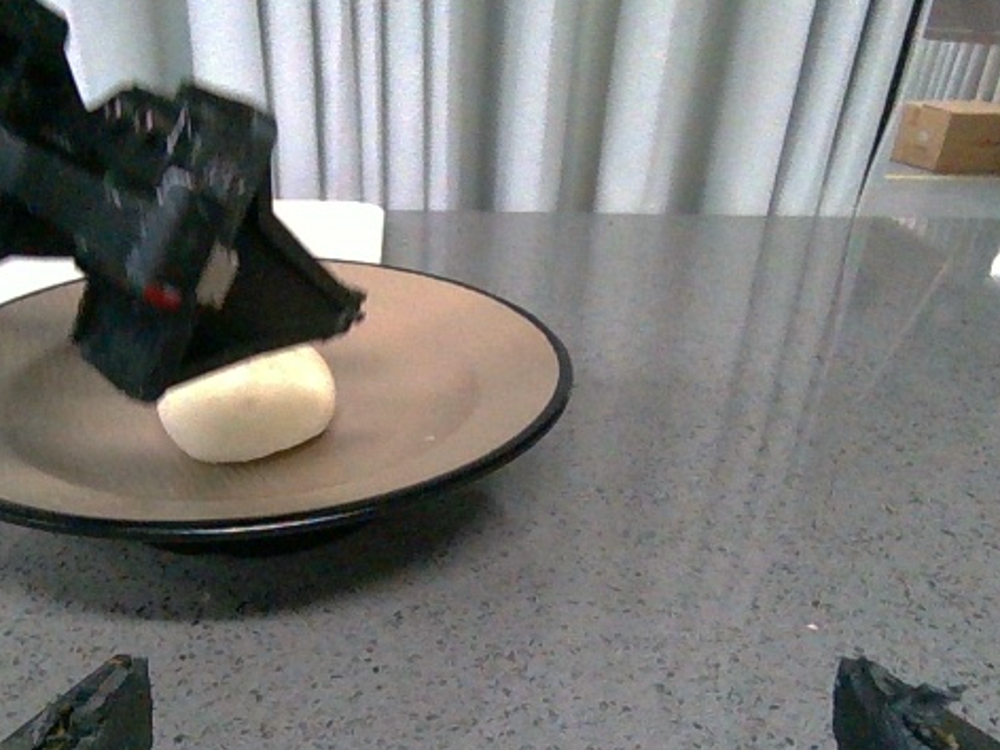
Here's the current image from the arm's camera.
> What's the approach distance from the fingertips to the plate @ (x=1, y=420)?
0.167 m
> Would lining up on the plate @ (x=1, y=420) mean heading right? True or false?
false
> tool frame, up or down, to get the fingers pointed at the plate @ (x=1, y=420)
down
